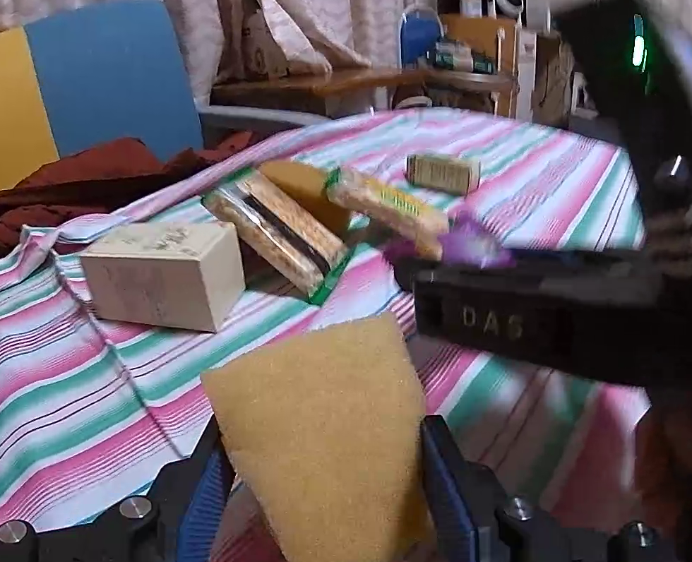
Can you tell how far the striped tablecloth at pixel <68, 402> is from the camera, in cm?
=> 19.5 cm
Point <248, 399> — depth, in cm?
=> 9.6 cm
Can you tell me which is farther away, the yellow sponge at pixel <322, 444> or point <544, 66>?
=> point <544, 66>
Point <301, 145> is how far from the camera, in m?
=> 0.553 m
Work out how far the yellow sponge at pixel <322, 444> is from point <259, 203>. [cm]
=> 21.4 cm
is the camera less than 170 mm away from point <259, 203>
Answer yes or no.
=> no
